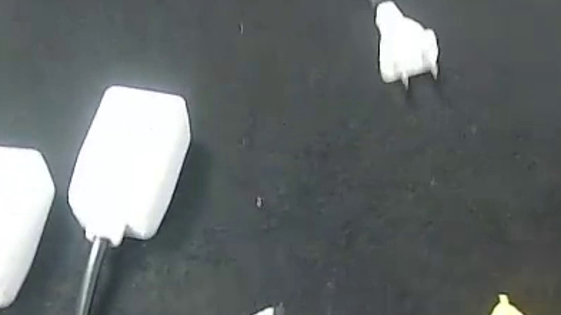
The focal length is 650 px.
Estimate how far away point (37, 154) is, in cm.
22.0
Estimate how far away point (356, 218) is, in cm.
23.6
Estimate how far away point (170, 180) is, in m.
0.227
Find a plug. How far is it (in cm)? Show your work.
Pixel: (408, 49)
Edges: (380, 45), (437, 41)
Span in pixels = √((437 - 380)² + (45 - 41)²) = 57 px
Real span ≈ 2.5 cm
Depth = focal length · real span / span in pixels = 650 · 2.5 / 57 = 28.5 cm
